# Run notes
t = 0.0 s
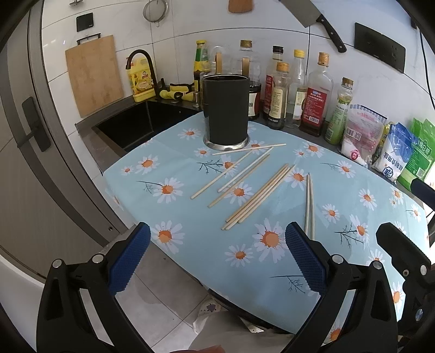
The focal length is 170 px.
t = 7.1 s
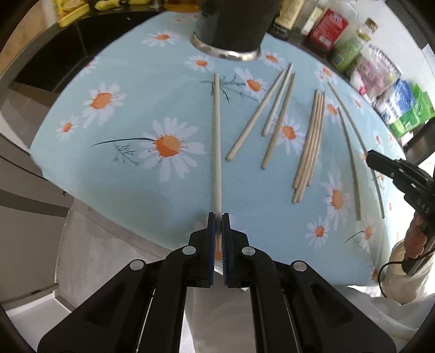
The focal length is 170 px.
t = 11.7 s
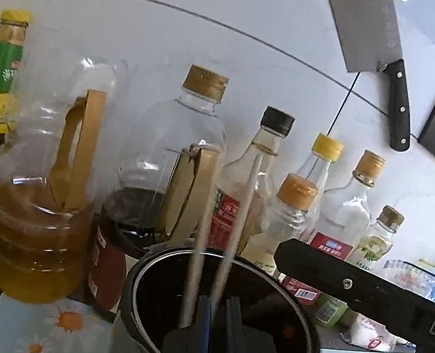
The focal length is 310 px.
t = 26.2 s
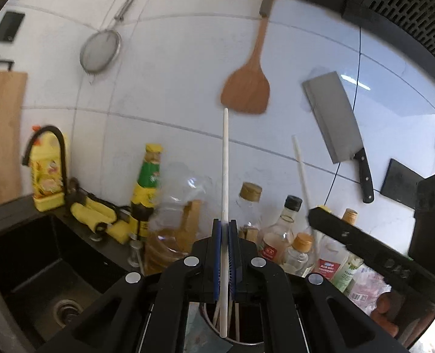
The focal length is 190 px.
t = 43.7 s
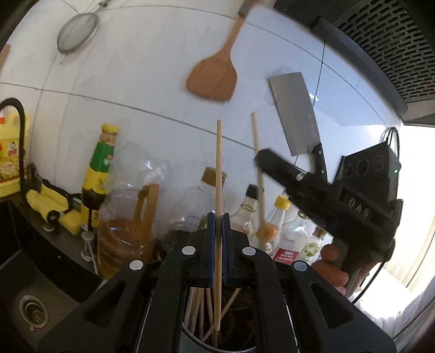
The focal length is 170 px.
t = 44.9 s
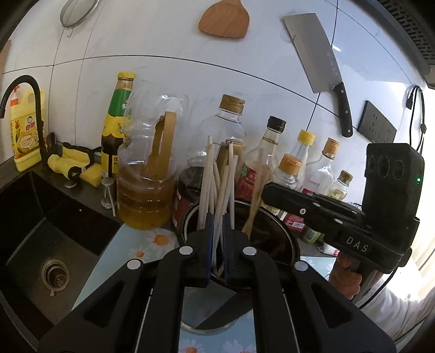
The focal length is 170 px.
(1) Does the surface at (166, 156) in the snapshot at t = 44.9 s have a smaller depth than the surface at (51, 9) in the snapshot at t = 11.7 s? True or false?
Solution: true
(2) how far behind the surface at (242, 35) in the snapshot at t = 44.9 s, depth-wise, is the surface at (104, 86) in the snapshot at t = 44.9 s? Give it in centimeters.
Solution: 6.6
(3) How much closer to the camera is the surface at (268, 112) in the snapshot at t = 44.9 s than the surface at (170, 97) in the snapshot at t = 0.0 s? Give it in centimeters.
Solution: 39.0
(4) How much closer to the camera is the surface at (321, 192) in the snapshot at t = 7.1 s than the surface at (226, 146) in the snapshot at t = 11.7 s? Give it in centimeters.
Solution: 19.6
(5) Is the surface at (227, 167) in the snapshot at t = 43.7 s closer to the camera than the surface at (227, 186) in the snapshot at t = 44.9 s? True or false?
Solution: false
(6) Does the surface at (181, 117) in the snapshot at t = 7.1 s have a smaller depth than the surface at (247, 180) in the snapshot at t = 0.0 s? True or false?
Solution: true
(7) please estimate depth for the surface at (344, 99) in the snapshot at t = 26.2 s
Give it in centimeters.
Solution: 28.7
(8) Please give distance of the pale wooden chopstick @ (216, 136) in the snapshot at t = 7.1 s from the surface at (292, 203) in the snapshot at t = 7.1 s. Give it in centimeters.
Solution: 10.1
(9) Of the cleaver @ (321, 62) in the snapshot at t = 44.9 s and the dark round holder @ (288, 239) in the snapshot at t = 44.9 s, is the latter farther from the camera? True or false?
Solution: false
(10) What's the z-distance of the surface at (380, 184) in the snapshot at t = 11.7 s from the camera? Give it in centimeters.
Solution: 39.8
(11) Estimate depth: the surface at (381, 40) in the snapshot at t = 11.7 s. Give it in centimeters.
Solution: 31.3
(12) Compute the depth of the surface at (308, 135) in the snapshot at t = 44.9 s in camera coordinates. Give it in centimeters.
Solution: 26.4
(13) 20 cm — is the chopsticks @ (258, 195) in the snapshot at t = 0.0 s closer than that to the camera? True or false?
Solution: false
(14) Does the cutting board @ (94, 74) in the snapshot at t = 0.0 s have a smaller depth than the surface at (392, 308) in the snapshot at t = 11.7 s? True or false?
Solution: false
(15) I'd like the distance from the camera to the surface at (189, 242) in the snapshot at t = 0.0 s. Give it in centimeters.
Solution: 23.3
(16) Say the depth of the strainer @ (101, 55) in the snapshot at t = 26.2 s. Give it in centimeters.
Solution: 37.7
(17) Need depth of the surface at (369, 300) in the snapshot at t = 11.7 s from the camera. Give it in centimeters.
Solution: 11.7
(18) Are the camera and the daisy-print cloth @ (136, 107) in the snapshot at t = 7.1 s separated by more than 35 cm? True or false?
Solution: false
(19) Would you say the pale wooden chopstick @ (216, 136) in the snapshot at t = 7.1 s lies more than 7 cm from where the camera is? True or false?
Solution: true
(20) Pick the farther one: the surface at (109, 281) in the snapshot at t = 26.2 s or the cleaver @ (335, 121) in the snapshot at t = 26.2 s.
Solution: surface at (109, 281) in the snapshot at t = 26.2 s
